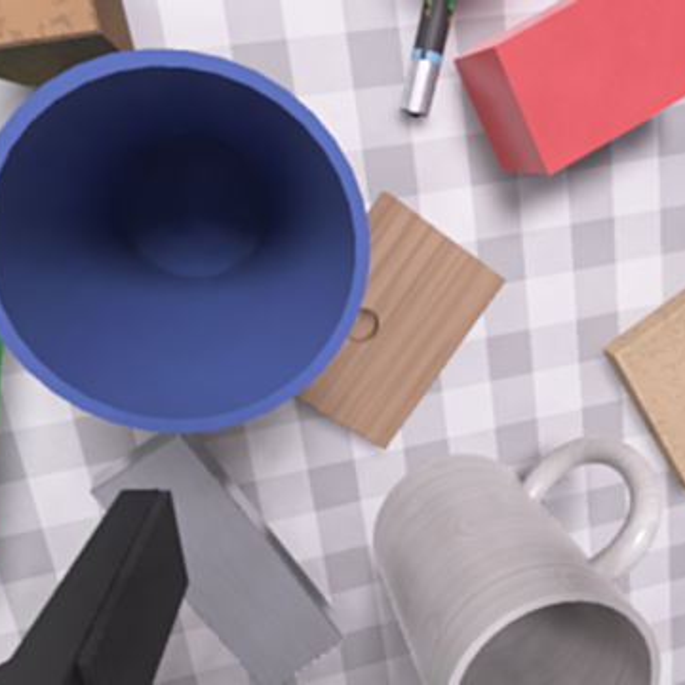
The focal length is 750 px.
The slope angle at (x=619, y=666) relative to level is 90 deg.
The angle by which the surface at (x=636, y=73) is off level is 0 deg.
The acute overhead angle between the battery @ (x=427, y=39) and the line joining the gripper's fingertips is 74 deg.
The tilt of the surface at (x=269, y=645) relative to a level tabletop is 0 deg.
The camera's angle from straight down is 18 deg.
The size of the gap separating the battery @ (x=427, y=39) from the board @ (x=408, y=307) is 0.03 m.
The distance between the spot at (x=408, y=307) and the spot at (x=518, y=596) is 0.10 m.
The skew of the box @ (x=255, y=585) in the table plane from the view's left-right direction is 58 deg.
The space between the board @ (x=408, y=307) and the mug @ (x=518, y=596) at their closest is 0.02 m.
